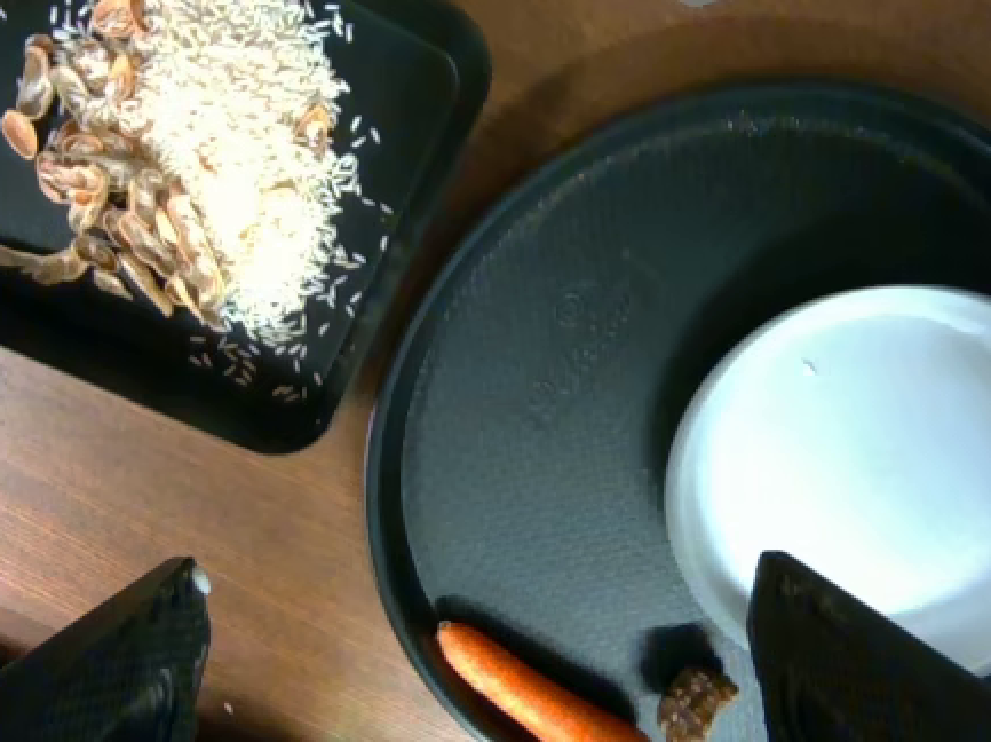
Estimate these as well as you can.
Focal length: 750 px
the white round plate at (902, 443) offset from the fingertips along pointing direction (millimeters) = 225
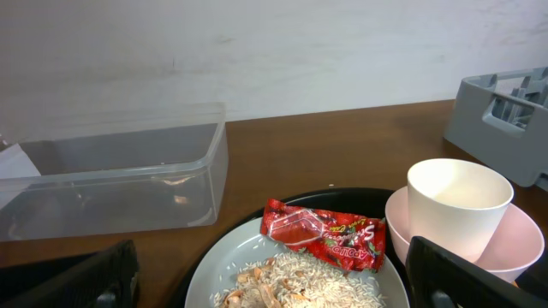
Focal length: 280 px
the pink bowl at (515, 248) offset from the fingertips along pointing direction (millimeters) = 112
